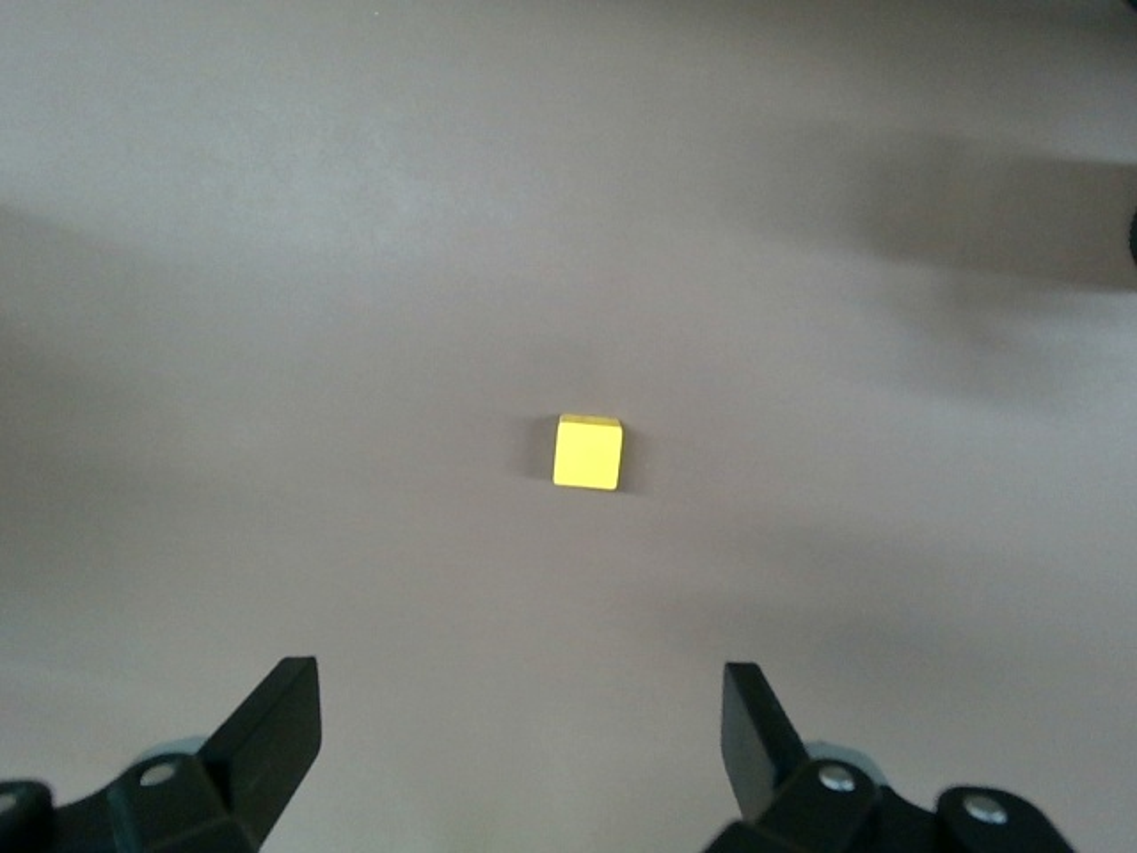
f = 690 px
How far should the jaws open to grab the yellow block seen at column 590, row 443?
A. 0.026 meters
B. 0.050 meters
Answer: B
